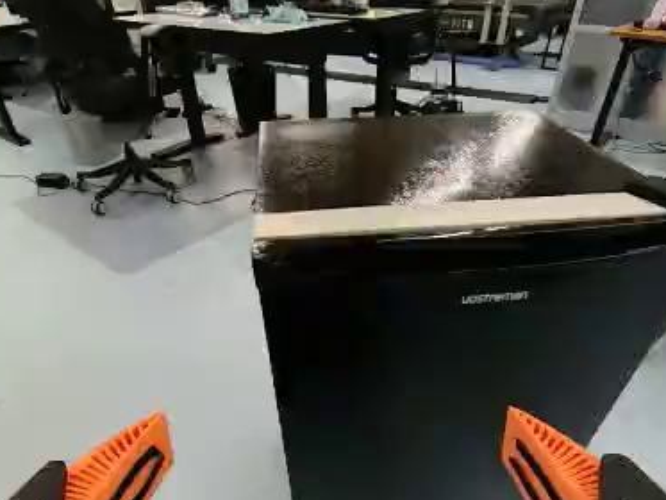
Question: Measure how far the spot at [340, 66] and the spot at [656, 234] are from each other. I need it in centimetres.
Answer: 512.1 centimetres

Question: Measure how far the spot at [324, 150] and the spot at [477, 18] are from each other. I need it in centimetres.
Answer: 571.9 centimetres

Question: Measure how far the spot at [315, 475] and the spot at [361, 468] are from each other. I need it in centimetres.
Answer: 6.6 centimetres

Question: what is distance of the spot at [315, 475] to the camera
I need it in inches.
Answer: 21.8 inches

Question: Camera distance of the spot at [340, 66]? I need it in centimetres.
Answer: 514.7 centimetres

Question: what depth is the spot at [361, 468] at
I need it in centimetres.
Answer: 55.5 centimetres

